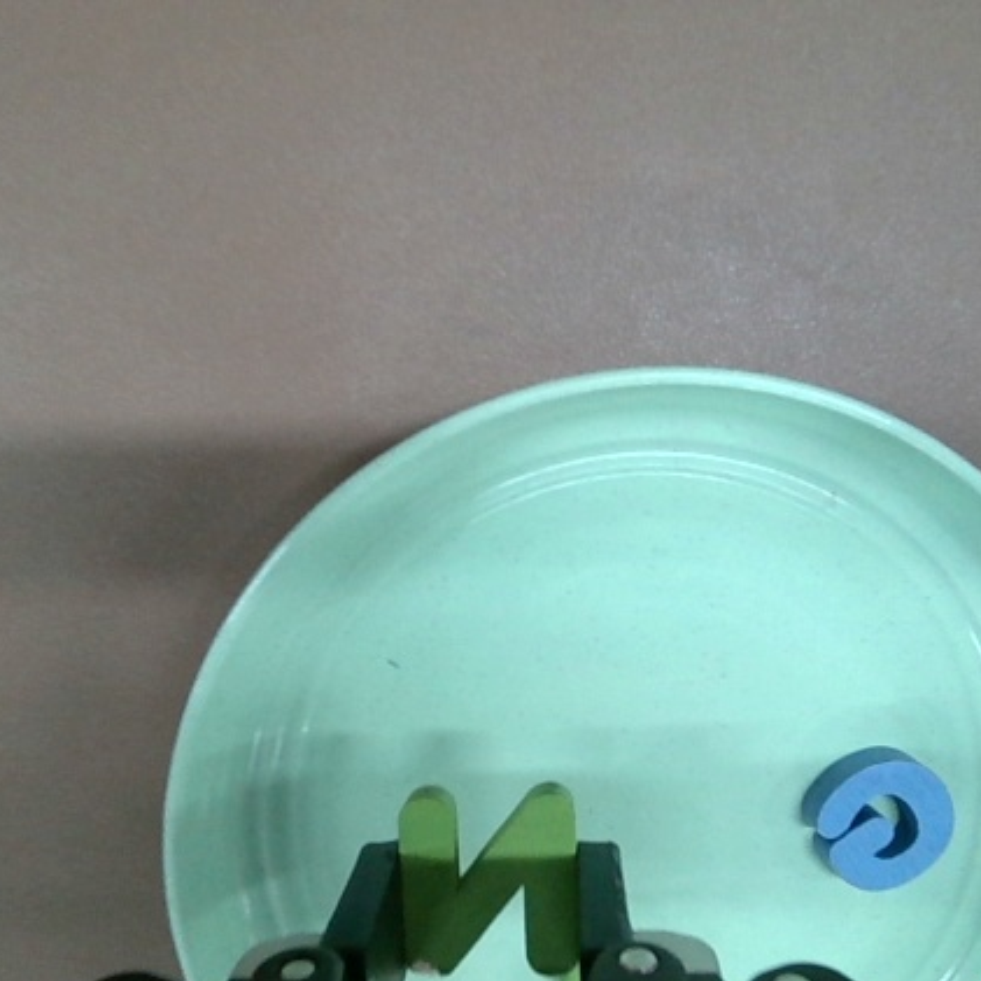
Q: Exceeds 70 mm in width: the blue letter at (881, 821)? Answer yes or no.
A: No.
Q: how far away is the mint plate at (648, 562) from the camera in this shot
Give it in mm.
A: Roughly 191 mm.
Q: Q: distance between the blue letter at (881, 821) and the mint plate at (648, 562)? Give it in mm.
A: Roughly 78 mm.
